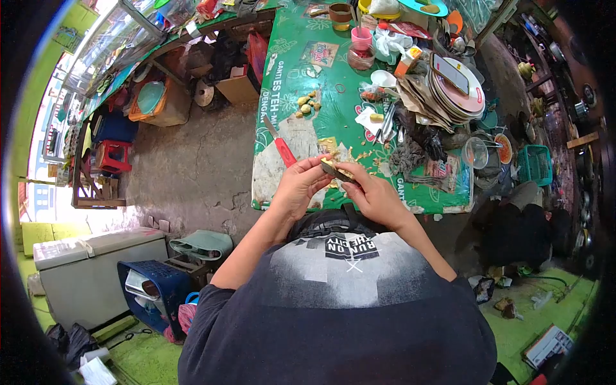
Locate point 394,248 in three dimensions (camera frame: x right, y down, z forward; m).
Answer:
(0.114, 0.084, 0.249)

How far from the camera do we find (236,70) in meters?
1.070

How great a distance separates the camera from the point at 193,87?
4.137ft

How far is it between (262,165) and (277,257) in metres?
0.374

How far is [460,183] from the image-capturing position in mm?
509

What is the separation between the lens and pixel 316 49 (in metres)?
0.569

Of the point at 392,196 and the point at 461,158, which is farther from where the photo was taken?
the point at 461,158

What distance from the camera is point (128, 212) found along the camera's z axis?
156.6 centimetres

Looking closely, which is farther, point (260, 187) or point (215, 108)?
point (215, 108)

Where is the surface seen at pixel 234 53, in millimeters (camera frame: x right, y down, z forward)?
(-544, -936, 1065)

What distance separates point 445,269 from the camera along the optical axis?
32.1 centimetres

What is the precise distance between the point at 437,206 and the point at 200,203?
159.5cm

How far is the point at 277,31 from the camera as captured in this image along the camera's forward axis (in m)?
0.591

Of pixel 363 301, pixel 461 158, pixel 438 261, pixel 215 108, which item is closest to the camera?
pixel 363 301

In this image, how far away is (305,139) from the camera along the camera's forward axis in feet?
1.861

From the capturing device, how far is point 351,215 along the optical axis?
403 mm

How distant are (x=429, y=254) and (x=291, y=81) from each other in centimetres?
61.7

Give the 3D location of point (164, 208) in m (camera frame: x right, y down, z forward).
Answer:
(-1.394, 0.197, 1.479)

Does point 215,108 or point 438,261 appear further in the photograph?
point 215,108

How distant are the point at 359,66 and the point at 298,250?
0.591 m

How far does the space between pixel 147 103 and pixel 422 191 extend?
1.764 m

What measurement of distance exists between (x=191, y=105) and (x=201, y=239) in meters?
1.159

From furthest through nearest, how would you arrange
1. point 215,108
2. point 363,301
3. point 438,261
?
point 215,108 → point 438,261 → point 363,301
